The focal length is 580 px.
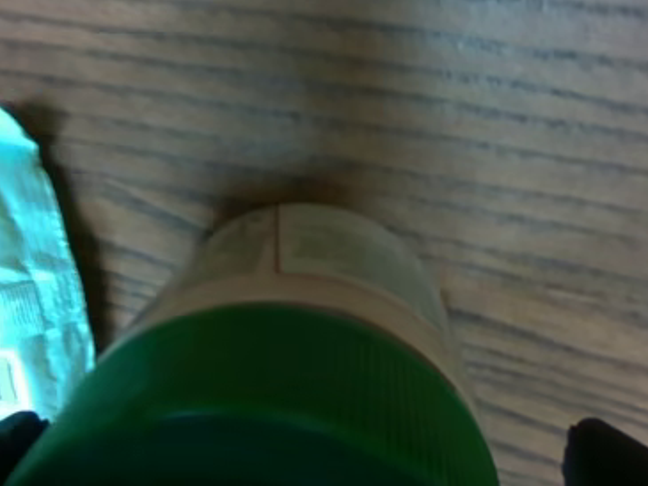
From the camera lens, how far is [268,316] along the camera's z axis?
0.244 feet

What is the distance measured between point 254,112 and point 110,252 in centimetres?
5.1

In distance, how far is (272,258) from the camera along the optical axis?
0.098 meters

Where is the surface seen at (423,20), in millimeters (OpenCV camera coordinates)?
(21, -48, 123)

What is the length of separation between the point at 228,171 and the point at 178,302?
5.7 cm

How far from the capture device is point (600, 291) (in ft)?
0.456

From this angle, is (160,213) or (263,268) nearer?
(263,268)

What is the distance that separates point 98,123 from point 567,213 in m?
0.112

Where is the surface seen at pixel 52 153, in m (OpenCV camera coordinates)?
(-0.065, -0.022, 0.137)

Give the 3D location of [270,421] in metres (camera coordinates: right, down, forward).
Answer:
(-0.005, 0.018, 0.058)

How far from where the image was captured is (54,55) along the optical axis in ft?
0.428

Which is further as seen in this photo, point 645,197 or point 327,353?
point 645,197

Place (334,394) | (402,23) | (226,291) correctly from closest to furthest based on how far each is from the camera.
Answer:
(334,394), (226,291), (402,23)

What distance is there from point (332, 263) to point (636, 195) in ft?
0.256

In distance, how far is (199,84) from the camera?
0.130m

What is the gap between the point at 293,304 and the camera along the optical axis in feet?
0.256

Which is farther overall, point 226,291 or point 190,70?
point 190,70

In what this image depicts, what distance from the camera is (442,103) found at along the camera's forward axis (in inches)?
5.05

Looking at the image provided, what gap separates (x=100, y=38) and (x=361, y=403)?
10.6cm

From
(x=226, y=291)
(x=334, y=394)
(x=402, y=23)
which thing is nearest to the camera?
(x=334, y=394)

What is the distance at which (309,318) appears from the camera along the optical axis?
0.075 m

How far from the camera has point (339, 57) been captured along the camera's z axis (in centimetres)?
12.7

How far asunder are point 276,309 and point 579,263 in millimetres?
91
